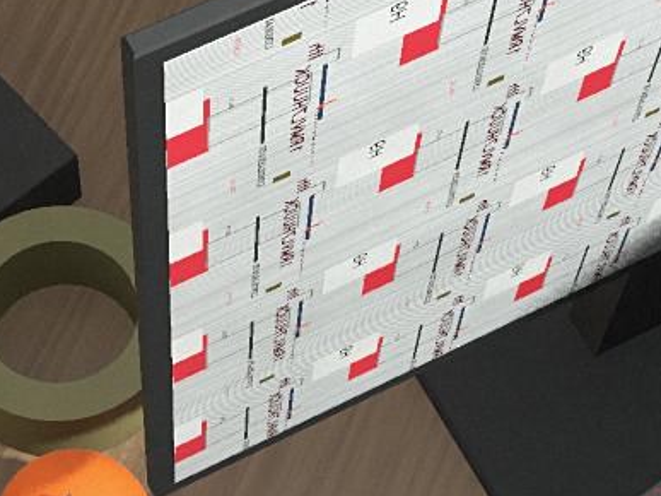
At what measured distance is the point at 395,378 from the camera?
2.881 feet

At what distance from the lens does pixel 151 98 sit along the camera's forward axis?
0.577m

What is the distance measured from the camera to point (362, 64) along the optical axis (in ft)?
2.048

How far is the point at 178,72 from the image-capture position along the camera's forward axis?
572mm

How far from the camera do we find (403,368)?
0.871 metres
